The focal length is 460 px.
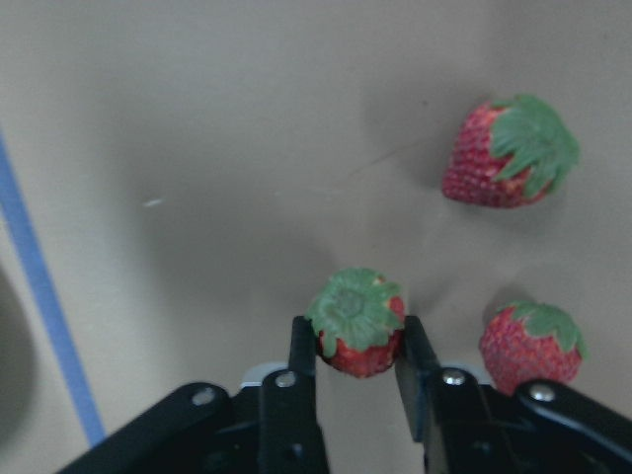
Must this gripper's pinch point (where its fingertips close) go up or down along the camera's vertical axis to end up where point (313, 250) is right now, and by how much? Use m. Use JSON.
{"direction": "up", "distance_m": 0.033}

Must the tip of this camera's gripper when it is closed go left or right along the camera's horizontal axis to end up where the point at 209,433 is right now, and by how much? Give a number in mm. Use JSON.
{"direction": "left", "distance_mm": 36}

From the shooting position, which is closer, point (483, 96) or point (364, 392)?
point (483, 96)

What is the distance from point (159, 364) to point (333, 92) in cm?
13.0

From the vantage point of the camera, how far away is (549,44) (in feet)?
0.450

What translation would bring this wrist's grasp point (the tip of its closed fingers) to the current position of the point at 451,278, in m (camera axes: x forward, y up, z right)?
(0.012, 0.022, 0.036)

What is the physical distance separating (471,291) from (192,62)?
12.5 cm

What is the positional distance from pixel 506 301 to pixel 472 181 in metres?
0.064

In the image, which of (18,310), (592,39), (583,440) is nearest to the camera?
(583,440)

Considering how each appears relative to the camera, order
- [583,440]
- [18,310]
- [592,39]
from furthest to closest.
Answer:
[18,310] → [592,39] → [583,440]

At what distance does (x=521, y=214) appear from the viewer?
160 mm

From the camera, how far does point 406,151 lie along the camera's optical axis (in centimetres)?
15.2

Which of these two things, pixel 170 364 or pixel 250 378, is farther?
pixel 170 364

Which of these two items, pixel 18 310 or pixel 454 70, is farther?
pixel 18 310

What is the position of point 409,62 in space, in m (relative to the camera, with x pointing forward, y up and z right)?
(0.140, 0.052, 0.026)

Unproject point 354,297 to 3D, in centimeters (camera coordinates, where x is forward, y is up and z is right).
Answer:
(14.4, -1.9, 0.9)

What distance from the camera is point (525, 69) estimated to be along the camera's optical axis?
14.0 cm

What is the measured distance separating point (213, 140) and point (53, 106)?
2.07 inches

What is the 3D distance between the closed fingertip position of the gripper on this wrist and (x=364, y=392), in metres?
0.045

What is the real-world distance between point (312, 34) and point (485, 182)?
0.067m

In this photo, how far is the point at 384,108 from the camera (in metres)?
0.146

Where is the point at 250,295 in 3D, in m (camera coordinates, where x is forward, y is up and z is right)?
(0.177, -0.023, -0.028)

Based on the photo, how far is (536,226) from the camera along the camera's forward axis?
0.161 meters

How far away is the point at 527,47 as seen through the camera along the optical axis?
0.138m

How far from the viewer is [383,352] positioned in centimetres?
13.8

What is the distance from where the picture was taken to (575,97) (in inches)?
5.64

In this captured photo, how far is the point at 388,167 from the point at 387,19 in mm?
45
